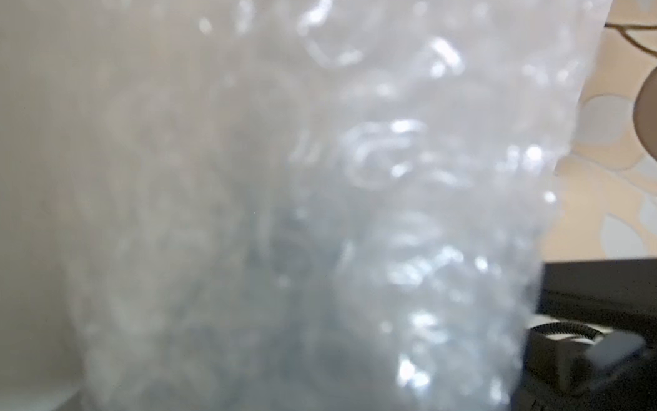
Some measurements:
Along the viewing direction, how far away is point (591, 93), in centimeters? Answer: Somewhere near 52.4 cm.
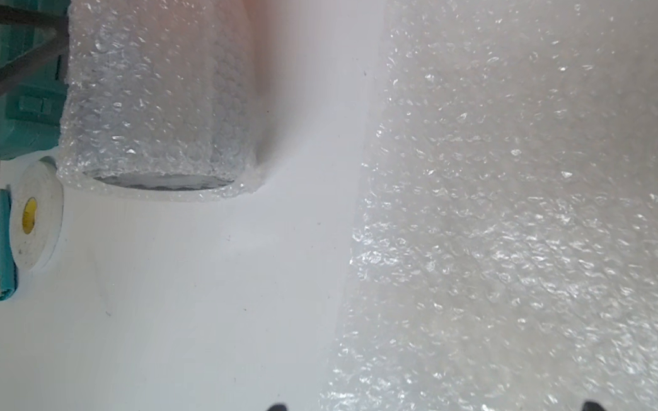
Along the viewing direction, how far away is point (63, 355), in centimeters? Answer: Somewhere near 51.1 cm.
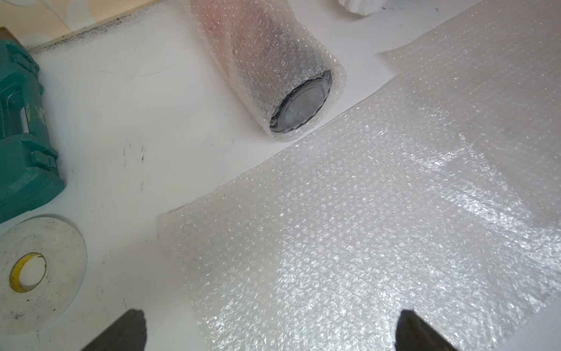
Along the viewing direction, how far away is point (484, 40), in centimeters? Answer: Somewhere near 42.4 cm.
